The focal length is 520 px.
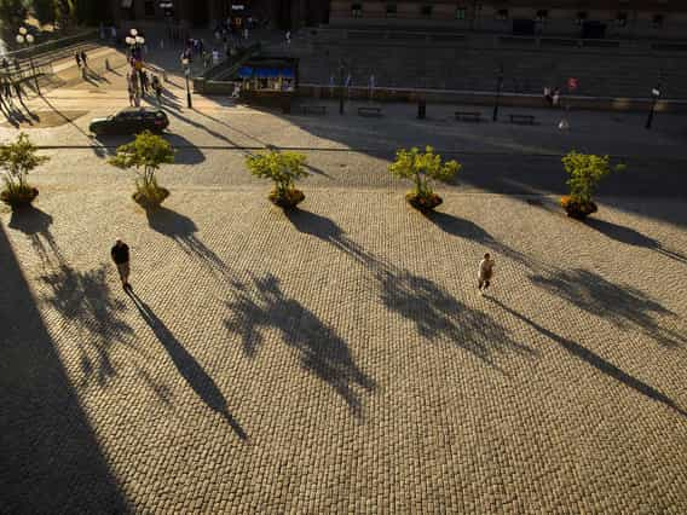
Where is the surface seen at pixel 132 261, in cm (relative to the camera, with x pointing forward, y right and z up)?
(1551, -627, -13)

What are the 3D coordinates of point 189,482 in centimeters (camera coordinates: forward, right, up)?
(897, -265, -388)

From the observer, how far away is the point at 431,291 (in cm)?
1443

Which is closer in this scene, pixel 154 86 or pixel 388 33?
pixel 154 86

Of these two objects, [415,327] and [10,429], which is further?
[415,327]

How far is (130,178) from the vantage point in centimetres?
2121

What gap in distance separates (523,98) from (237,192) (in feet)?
72.9

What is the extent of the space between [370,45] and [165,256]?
100 feet

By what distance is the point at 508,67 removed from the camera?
3915cm

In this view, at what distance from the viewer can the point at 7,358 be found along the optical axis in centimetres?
1165

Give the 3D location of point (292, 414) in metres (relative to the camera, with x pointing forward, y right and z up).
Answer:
(10.43, -1.03, -3.14)

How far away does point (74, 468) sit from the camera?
912 centimetres

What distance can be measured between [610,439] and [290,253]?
9.85 m

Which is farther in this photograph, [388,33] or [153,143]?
[388,33]

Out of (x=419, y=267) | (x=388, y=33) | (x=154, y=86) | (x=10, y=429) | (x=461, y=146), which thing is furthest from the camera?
(x=388, y=33)

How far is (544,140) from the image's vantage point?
2749 cm

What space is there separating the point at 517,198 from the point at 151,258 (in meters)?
13.7

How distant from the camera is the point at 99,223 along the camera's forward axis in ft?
57.9

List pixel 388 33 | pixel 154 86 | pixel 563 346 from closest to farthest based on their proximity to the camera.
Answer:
pixel 563 346 < pixel 154 86 < pixel 388 33

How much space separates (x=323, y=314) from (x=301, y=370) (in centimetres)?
217

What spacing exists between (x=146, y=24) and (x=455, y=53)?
36.9 metres

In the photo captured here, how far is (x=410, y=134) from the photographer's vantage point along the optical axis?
27956 millimetres

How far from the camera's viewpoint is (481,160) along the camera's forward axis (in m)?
24.5
